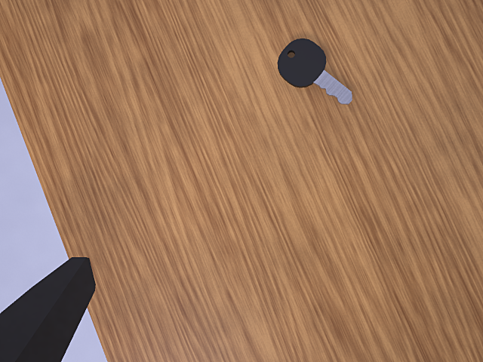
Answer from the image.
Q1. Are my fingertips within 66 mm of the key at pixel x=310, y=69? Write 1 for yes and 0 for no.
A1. 0

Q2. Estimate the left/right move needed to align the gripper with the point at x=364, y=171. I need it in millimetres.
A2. 51 right

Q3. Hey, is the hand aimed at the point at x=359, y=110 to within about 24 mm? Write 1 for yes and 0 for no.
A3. 0

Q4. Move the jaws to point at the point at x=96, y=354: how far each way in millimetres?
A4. 98 left, 117 down

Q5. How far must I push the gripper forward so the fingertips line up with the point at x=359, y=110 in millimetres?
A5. 105

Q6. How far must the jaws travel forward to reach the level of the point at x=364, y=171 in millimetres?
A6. 90

